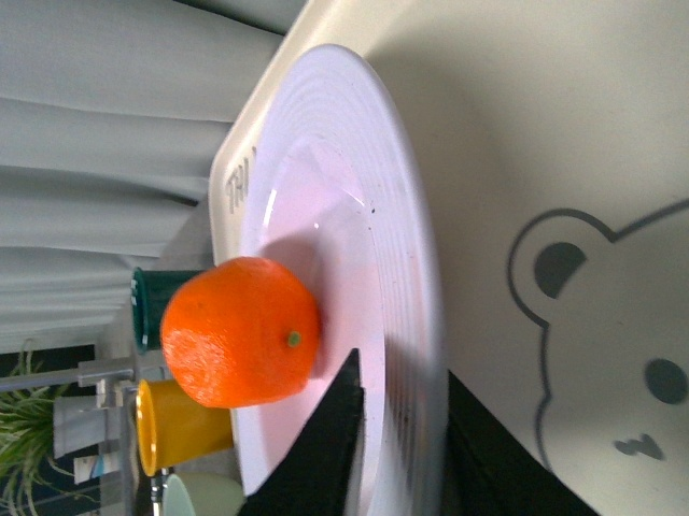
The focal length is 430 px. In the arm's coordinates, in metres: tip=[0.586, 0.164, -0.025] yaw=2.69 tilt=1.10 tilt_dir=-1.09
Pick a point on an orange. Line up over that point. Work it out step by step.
Orange: at (240, 327)
Spot straight below the gripper: (526, 342)
Error right in the image ≈ -0.083 m
Error up in the image ≈ -0.001 m
Image right, in the arm's axes = (cos(yaw), sin(yaw)) = (cos(2.69), sin(2.69)) = (-0.900, 0.436)
Image up, in the arm's axes = (-sin(yaw), cos(yaw)) = (-0.436, -0.900)
Move = error right · image right + error up · image up = -0.083 · (-0.900, 0.436) + (-0.001) · (-0.436, -0.900) = (0.075, -0.035) m
Target = tip + move = (0.586, 0.164) + (0.075, -0.035) = (0.661, 0.129) m
Length of the move = √(0.075² + (-0.035)²) = 0.083 m
Lined up before moving (within 0.02 m)? 0.083 ≥ 0.02, so no
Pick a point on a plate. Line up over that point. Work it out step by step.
Plate: at (336, 203)
Spot straight below the gripper: (526, 342)
Error right in the image ≈ -0.084 m
Error up in the image ≈ 0.052 m
Image right, in the arm's axes = (cos(yaw), sin(yaw)) = (cos(2.69), sin(2.69)) = (-0.900, 0.436)
Image up, in the arm's axes = (-sin(yaw), cos(yaw)) = (-0.436, -0.900)
Move = error right · image right + error up · image up = -0.084 · (-0.900, 0.436) + 0.052 · (-0.436, -0.900) = (0.053, -0.083) m
Target = tip + move = (0.586, 0.164) + (0.053, -0.083) = (0.639, 0.081) m
Length of the move = √(0.053² + (-0.083)²) = 0.098 m
Lined up before moving (within 0.02 m)? 0.098 ≥ 0.02, so no
